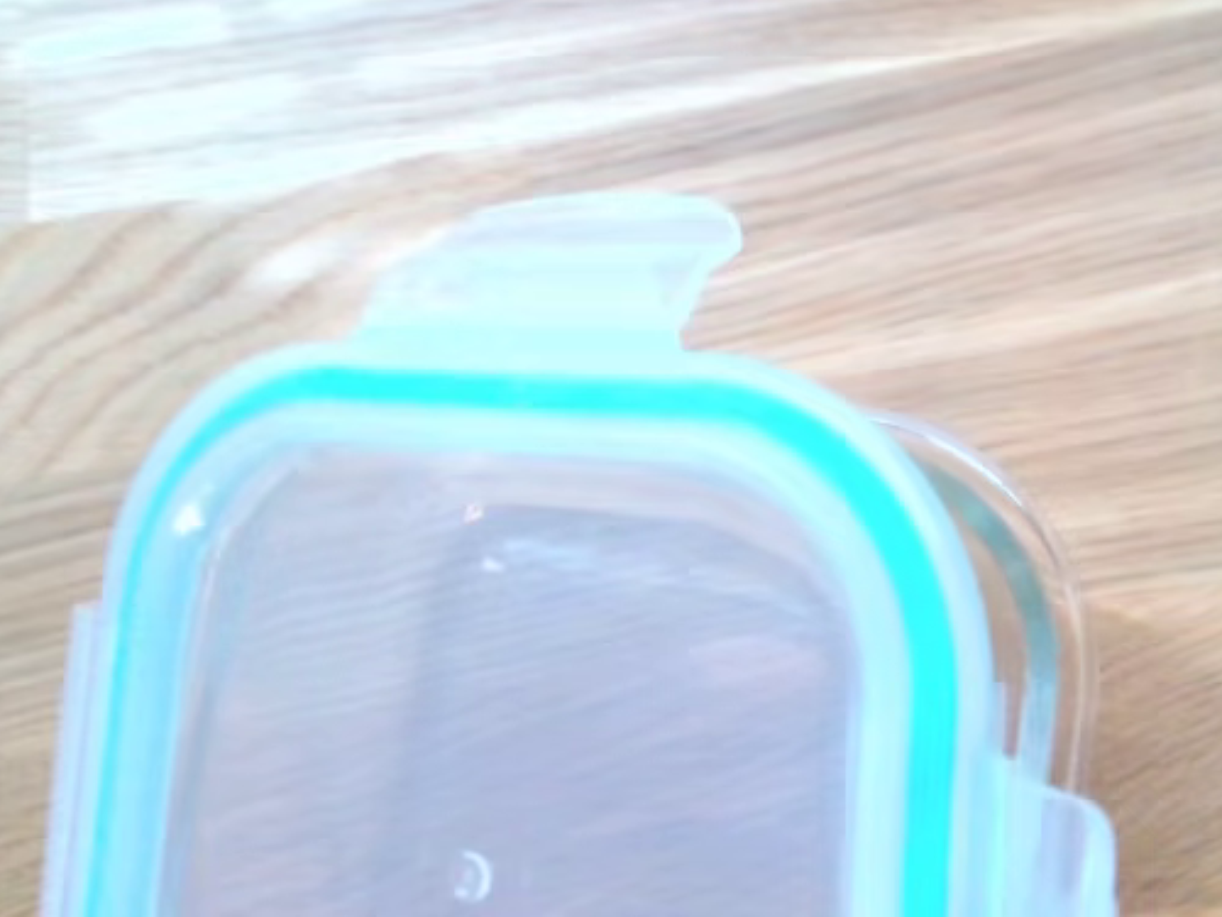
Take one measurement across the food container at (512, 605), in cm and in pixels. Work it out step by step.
True size ≈ 17.4 cm
Edge pixels: (111, 556), (1059, 556)
Size in the image = 1059 − 111 = 948 px
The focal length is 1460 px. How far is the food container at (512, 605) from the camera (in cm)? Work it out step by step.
Depth = focal length × true size / size in the image = 1460 × 17.4 / 948 = 26.8 cm
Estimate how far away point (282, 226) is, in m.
0.286
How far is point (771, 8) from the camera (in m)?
0.281
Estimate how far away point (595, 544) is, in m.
0.263
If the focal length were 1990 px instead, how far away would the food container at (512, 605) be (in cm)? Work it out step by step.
Depth = focal length × true size / size in the image = 1990 × 17.4 / 948 = 36.5 cm
